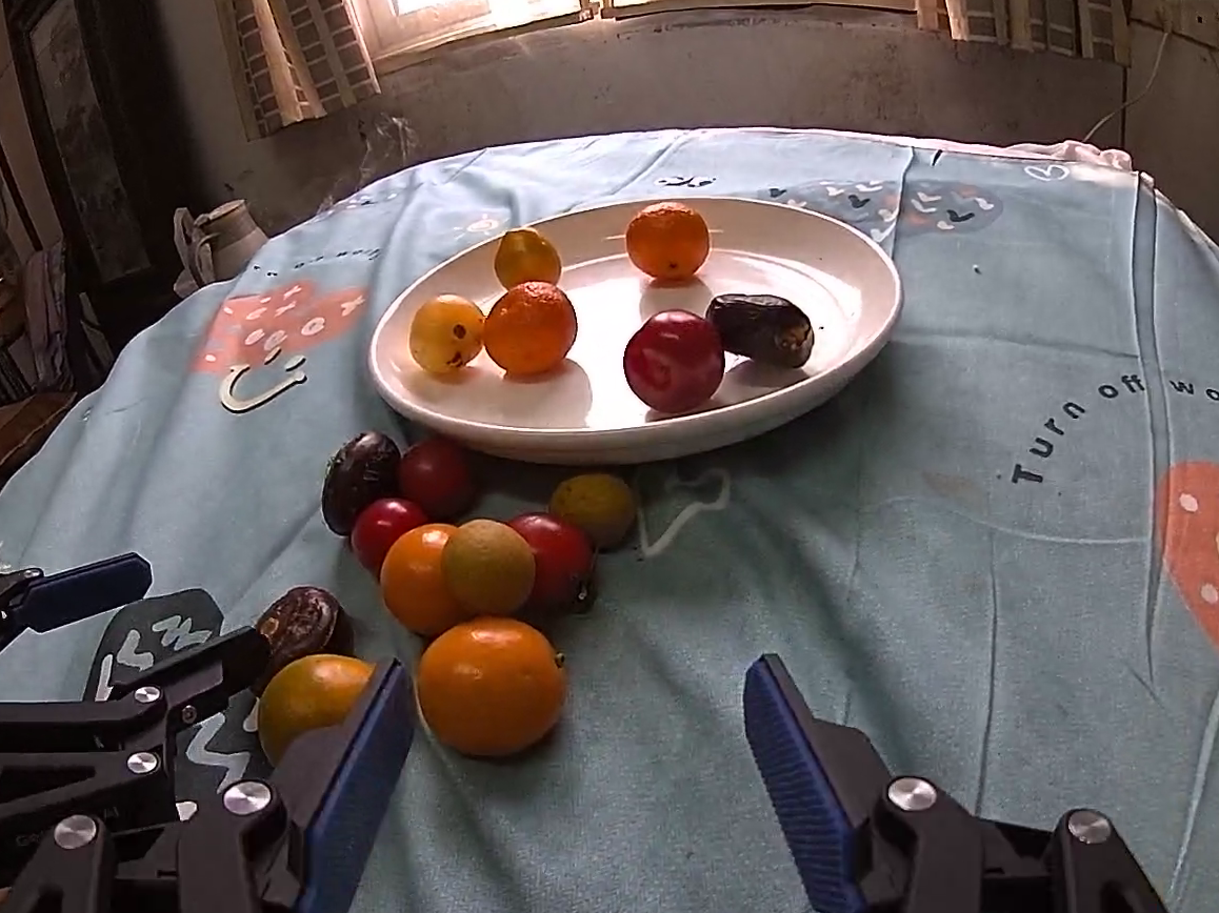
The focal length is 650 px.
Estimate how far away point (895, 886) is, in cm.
6.1
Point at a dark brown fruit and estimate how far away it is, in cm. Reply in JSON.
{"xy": [764, 328], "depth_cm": 23.5}
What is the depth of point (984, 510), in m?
0.188
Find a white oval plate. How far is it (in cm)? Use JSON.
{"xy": [764, 232], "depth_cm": 34.5}
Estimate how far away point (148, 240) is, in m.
1.271
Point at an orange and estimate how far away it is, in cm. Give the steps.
Location: (490, 684)
Edges: (491, 617), (491, 755)
Span in the image = 755 - 617 = 138 px
Real span ~ 3.6 cm
Distance = focal length * real span / span in the image = 650 * 3.6 / 138 = 17.0 cm
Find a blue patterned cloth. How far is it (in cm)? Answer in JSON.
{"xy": [1093, 546], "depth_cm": 16.3}
